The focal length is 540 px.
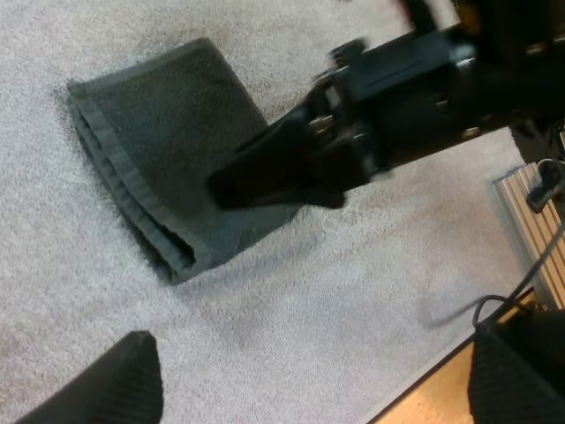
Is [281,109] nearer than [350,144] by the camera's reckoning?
No

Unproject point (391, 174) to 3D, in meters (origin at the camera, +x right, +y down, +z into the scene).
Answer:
(0.096, -0.046, 0.529)

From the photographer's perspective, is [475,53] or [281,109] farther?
[281,109]

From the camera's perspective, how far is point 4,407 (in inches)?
12.17

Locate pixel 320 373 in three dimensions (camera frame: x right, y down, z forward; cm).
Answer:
(2.0, 12.0, 42.5)

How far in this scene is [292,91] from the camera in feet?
1.597

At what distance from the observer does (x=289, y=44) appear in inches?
19.66

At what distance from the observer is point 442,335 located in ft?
1.671

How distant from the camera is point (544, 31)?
22.5cm

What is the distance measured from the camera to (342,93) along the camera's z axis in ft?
0.800

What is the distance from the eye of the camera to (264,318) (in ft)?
1.350

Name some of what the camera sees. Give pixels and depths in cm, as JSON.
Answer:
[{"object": "towel", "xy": [169, 132], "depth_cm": 39.6}]

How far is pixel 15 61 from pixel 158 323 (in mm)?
200

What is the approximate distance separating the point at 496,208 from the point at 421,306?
17.6 centimetres

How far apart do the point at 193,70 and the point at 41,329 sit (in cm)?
21.8

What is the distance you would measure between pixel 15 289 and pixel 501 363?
0.314m

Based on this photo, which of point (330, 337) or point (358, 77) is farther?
point (330, 337)

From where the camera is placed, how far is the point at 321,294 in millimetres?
446
